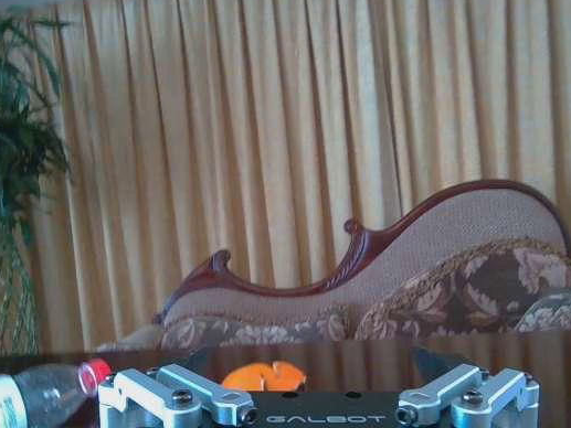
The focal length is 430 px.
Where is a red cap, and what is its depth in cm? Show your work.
Location: (94, 370)
Endpoints: (82, 387), (102, 359)
Span in the image = √((102 - 82)² + (387 - 359)²) = 34 px
Real span ≈ 3.3 cm
Distance = focal length · real span / span in the image = 430 · 3.3 / 34 = 41.7 cm
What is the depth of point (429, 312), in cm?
143.1
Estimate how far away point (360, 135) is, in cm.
219.8
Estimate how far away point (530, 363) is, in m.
0.446
